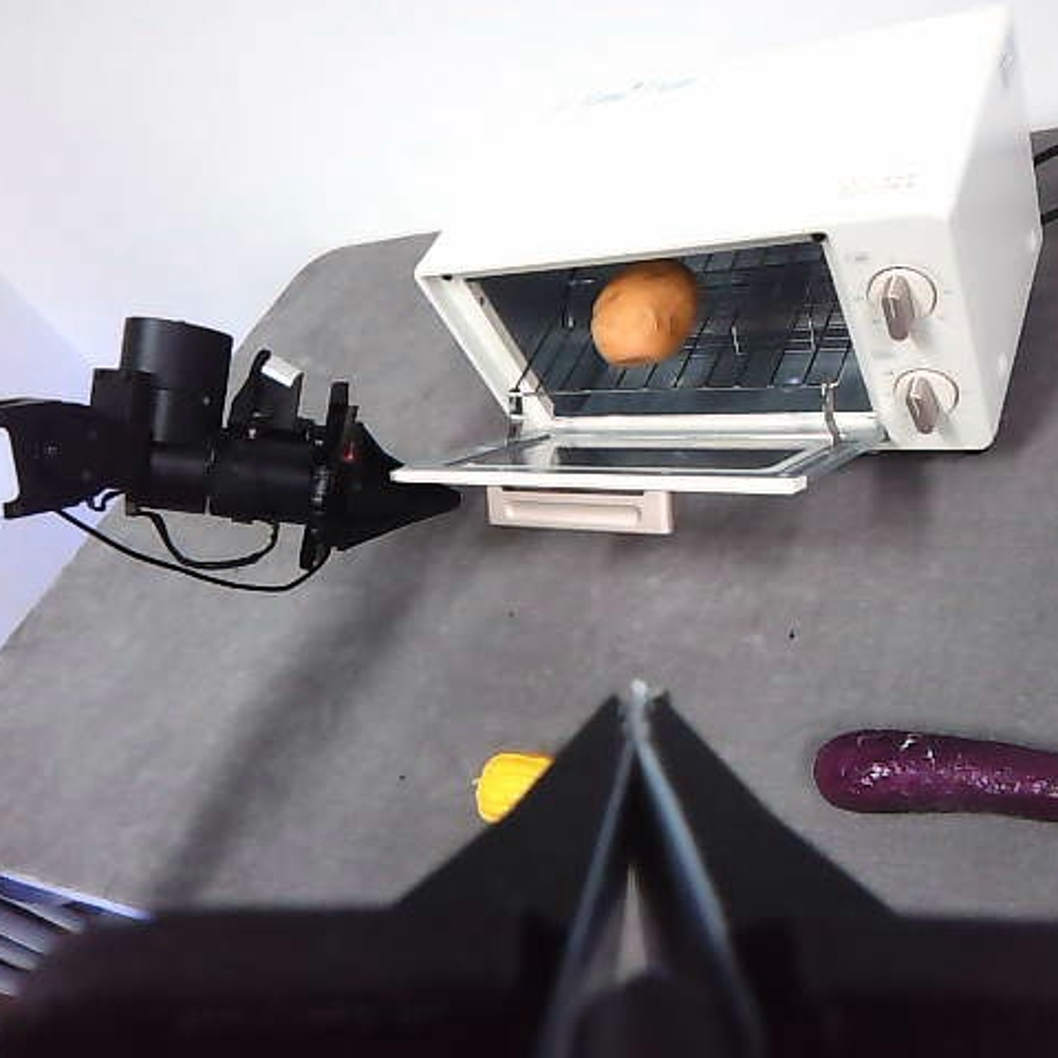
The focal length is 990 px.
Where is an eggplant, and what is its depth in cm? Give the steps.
Location: (862, 770)
Edges: (998, 812), (1002, 744)
Size in the image = sqrt((1002 - 998)^2 + (812 - 744)^2) = 68 px
Physical size ≈ 3.3 cm
Depth = focal length * physical size / size in the image = 990 * 3.3 / 68 = 48.0 cm
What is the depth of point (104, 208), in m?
1.242
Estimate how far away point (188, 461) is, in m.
0.607
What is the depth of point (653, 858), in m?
0.108
